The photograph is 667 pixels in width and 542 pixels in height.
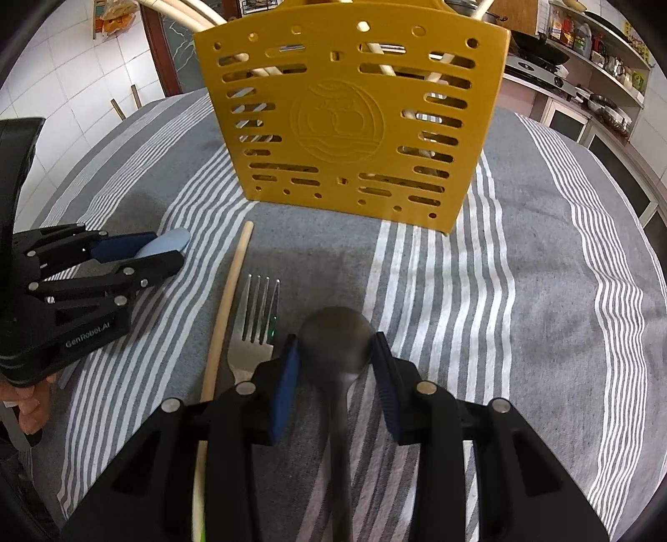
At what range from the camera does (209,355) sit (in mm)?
119

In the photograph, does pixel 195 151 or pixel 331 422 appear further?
pixel 195 151

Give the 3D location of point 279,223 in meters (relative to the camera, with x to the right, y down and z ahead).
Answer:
(-0.036, -0.034, 0.165)

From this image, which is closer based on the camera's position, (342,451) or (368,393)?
(342,451)

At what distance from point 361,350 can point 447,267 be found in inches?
2.86

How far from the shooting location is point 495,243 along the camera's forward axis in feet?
0.482

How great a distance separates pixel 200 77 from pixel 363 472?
180.1 centimetres

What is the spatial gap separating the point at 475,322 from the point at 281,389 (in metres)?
0.103

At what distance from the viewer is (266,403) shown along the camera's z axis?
2.83 inches

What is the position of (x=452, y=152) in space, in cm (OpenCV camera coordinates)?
(6.1, -6.2, 11.0)

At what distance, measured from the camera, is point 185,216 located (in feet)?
0.578

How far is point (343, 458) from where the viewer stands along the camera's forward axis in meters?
0.085

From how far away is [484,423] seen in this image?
0.061 m

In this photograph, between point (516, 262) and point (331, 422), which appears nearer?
point (331, 422)

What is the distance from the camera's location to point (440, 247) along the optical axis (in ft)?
0.489

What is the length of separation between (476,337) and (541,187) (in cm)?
18.7

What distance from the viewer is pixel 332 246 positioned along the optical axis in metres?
0.152
